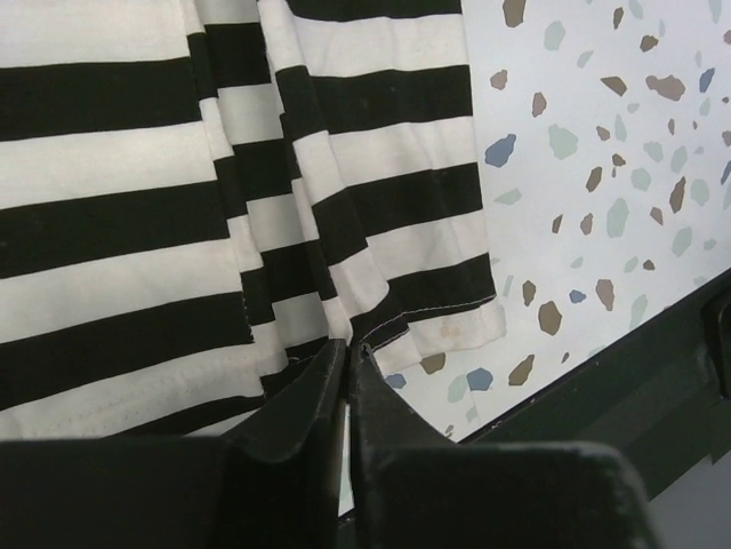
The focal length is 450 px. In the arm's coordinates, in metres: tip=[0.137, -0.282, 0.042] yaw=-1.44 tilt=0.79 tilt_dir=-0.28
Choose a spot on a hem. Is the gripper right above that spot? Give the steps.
Hem: pixel (398, 325)
Going straight down, the gripper lands at: (325, 332)
Error right in the image ≈ 0.022 m
Error up in the image ≈ 0.005 m
Image right, in the arm's axes = (cos(yaw), sin(yaw)) = (cos(-1.44), sin(-1.44)) = (0.130, -0.991)
Image up, in the arm's axes = (-sin(yaw), cos(yaw)) = (0.991, 0.130)
Move = error right · image right + error up · image up = 0.022 · (0.130, -0.991) + 0.005 · (0.991, 0.130) = (0.008, -0.021) m
New position = tip + move = (0.137, -0.282) + (0.008, -0.021) = (0.145, -0.303) m
Distance to move = √(0.008² + (-0.021)²) = 0.022 m
Lined up (within 0.02 m)? 0.022 ≥ 0.02, so no
